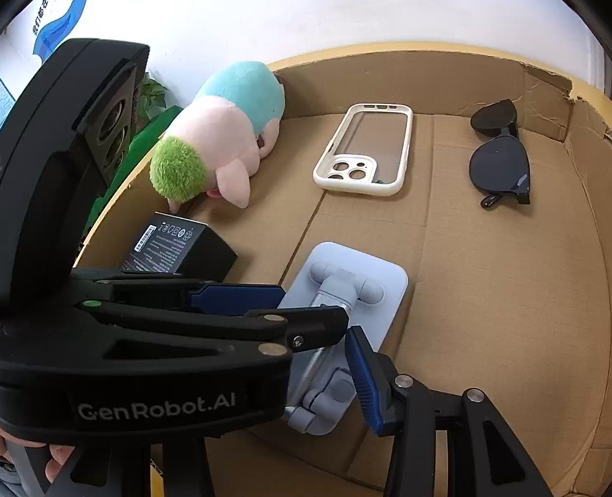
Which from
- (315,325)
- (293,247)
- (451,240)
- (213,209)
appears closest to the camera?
(315,325)

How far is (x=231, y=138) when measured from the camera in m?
0.205

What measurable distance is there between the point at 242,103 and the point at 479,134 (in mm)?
247

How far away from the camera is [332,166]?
0.237m

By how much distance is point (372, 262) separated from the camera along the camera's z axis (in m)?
0.139

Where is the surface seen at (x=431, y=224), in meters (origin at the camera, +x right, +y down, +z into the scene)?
(0.094, -0.019, 0.174)

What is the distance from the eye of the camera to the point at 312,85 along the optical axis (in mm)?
274

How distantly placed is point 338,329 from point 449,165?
0.619ft

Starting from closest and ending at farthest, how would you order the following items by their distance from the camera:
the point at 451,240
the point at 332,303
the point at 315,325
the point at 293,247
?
1. the point at 315,325
2. the point at 332,303
3. the point at 451,240
4. the point at 293,247

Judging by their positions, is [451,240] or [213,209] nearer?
[451,240]

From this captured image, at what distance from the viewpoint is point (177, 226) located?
196 mm

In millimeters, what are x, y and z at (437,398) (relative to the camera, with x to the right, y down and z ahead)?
(48, 52, 70)

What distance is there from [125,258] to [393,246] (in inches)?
9.53

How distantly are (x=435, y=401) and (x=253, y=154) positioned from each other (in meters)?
0.242

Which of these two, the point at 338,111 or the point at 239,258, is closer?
the point at 239,258

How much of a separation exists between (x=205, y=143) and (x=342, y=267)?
0.153 metres

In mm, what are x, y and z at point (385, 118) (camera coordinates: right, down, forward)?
(93, -151, 257)

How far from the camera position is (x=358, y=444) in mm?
108

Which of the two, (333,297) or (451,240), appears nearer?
(333,297)

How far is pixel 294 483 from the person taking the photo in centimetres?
10.2

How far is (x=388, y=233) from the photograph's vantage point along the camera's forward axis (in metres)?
0.183

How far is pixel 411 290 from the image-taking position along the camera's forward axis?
0.496ft

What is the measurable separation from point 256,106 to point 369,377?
248 mm
